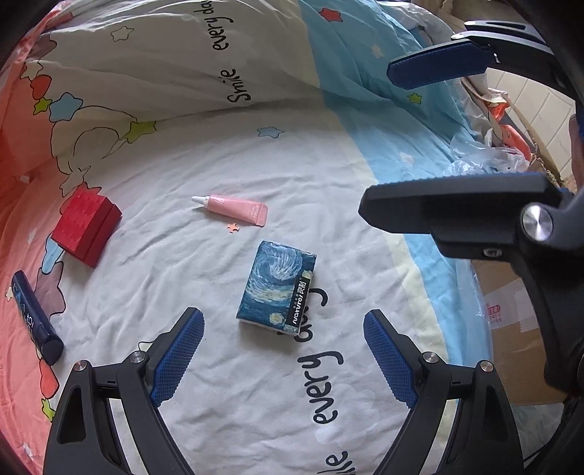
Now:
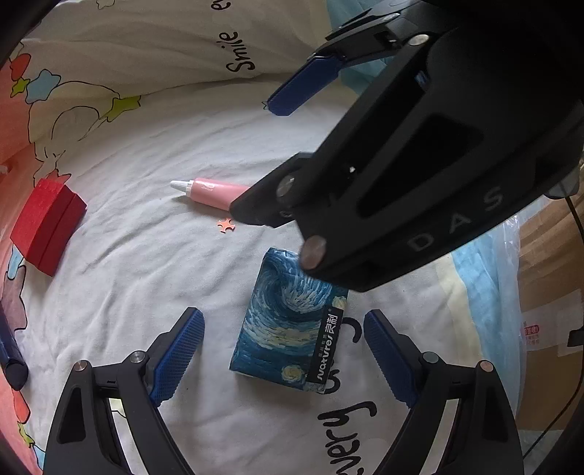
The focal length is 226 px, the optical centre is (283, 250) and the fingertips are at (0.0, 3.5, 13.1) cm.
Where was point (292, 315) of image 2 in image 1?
[276, 281]
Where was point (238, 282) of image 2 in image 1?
[242, 265]
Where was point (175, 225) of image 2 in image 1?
[196, 228]
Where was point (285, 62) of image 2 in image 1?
[277, 92]
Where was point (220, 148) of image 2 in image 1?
[227, 170]
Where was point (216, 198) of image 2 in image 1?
[226, 209]
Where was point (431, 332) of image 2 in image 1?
[387, 303]
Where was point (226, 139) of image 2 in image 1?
[231, 162]
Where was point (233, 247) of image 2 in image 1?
[238, 242]
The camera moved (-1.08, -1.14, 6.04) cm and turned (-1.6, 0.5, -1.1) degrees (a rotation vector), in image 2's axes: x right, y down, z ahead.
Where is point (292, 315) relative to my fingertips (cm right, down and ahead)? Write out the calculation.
In image 1: (276, 281)
Lens distortion: small
Without the rotation = (276, 281) rotated by (1.6, -0.5, 1.1) degrees = (274, 274)
Shift in y = 274 - 315 = -41 px
Pixels from centre = 274 - 250 = 24 px
Depth = (focal length * move down - pixels from centre * move ahead) / shift = (226 * (-1.14) - 24 * 6.04) / (-41) = (-257.64 - 144.96) / (-41) = -402.6 / (-41) = 9.8 cm
Right of the camera = (x - centre x) * depth / focal length = (292 - 283) * 9.8 / 226 = 0.4 cm
Down from the camera = (y - centre y) * depth / focal length = (315 - 250) * 9.8 / 226 = 2.8 cm
Offset = (right, down, depth) - fingertips = (0.4, 2.8, 9.8) - (0.0, 3.5, 13.1) = (0.4, -0.7, -3.3) cm
Between the fingers? maybe
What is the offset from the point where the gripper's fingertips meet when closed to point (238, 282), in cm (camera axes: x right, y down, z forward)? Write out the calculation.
In image 1: (242, 265)
Lens distortion: small
Without the rotation = (242, 265) rotated by (1.6, -0.5, 1.1) degrees = (240, 258)
Shift in y = 258 - 282 = -24 px
Pixels from centre = 258 - 250 = 8 px
Depth = (focal length * move down - pixels from centre * move ahead) / shift = (226 * (-1.14) - 8 * 6.04) / (-24) = (-257.64 - 48.32) / (-24) = -305.96 / (-24) = 12.7 cm
Right of the camera = (x - centre x) * depth / focal length = (238 - 283) * 12.7 / 226 = -2.5 cm
Down from the camera = (y - centre y) * depth / focal length = (282 - 250) * 12.7 / 226 = 1.8 cm
Offset = (right, down, depth) - fingertips = (-2.5, 1.8, 12.7) - (0.0, 3.5, 13.1) = (-2.5, -1.7, -0.4) cm
Between the fingers? maybe
